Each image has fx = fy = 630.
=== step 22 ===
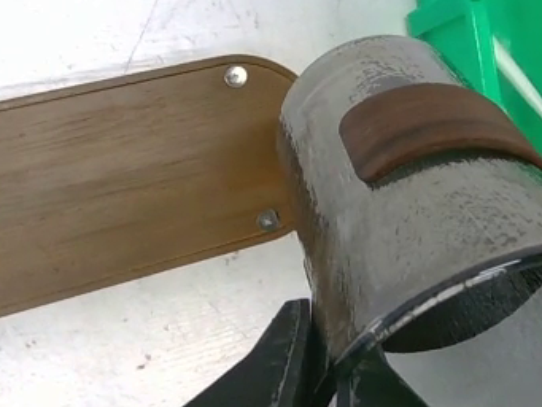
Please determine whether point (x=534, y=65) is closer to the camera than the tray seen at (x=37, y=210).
no
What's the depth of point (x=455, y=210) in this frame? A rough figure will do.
110 mm
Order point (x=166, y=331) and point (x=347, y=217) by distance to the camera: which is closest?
point (x=347, y=217)
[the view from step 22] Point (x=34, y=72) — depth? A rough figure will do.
345 mm
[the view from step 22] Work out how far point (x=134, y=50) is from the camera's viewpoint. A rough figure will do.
354 mm
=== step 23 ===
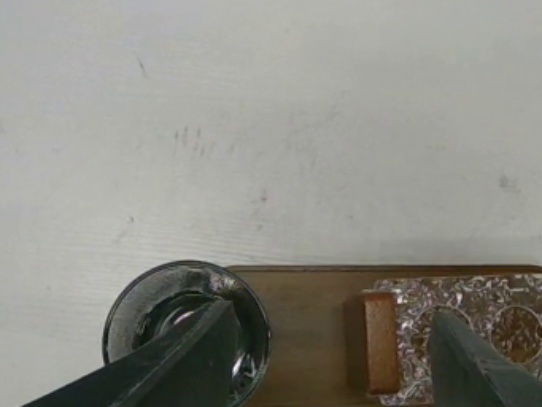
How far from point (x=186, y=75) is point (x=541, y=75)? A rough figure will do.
286 mm
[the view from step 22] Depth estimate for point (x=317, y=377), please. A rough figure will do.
104 mm
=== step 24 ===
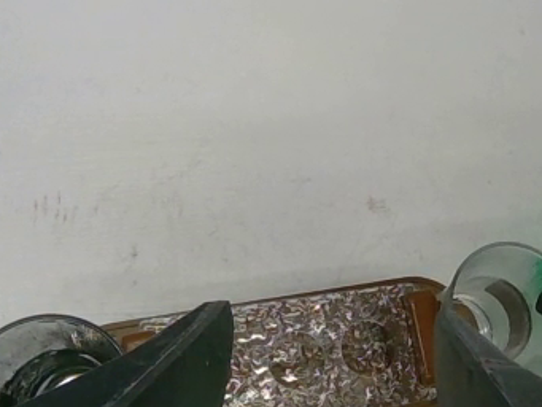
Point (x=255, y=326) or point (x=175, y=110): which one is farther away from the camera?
point (x=175, y=110)
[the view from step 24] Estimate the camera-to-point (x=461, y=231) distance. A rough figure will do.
512 mm
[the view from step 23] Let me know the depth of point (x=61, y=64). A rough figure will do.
488 mm
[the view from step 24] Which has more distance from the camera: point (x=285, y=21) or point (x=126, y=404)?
point (x=285, y=21)
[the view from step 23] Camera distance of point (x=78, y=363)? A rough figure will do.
443 mm
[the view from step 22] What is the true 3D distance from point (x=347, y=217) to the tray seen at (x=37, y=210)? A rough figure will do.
232 mm
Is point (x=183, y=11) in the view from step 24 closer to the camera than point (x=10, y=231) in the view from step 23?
no
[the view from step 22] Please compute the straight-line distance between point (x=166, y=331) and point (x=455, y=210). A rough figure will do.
279 mm
